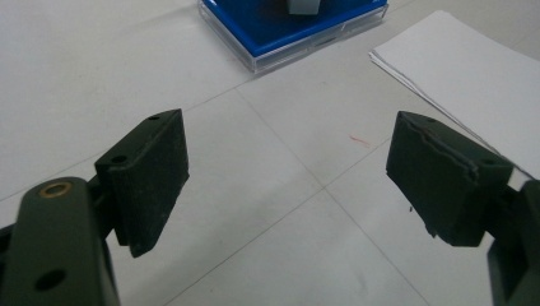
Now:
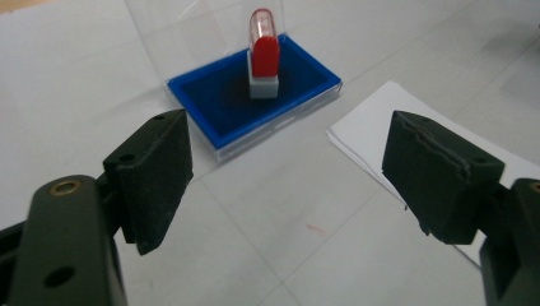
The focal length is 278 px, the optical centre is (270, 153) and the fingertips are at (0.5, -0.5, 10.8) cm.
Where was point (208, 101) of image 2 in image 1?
[244, 14]
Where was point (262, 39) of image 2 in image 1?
out of view
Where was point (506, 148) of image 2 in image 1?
out of view
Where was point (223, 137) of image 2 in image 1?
[261, 45]
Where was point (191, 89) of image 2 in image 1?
[226, 3]
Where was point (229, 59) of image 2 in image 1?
out of view
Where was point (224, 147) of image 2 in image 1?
[262, 55]
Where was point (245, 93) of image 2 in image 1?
[283, 8]
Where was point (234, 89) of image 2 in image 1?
[272, 4]
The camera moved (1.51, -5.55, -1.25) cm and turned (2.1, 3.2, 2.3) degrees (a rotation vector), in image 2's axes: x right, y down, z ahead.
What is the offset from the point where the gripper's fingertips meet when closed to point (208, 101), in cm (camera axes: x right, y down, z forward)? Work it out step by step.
Same point in image 1: (244, 14)
Lens distortion: small
Corrected for the turn = (244, 14) rotated by (-2.1, -3.2, -2.3) degrees = (224, 27)
Shift in y = 27 - 101 = -74 px
Pixels from centre = 27 - 153 = -126 px
Depth = (focal length * move down - pixels from centre * move ahead) / shift = (278 * (-5.55) - (-126) * (-1.25)) / (-74) = (-1542.9 - 157.5) / (-74) = -1700.4 / (-74) = 23.0 cm
Right of the camera = (x - centre x) * depth / focal length = (208 - 270) * 23.0 / 278 = -5.1 cm
Down from the camera = (y - centre y) * depth / focal length = (101 - 153) * 23.0 / 278 = -4.3 cm
Offset = (right, down, depth) - fingertips = (-5.1, -4.3, 23.0) - (0.5, -0.5, 10.8) = (-5.6, -3.8, 12.2) cm
Would the fingertips close on that exact spot? no
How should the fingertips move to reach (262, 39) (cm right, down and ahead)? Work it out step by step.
Same point in image 1: out of view, so can't triangulate
Depth ≈ 19.3 cm
Right of the camera = (x - centre x) * depth / focal length = (262 - 270) * 19.3 / 278 = -0.6 cm
Down from the camera = (y - centre y) * depth / focal length = (39 - 153) * 19.3 / 278 = -7.9 cm
Offset = (right, down, depth) - fingertips = (-0.6, -7.9, 19.3) - (0.5, -0.5, 10.8) = (-1.1, -7.4, 8.5) cm
Would the fingertips close on that exact spot? no
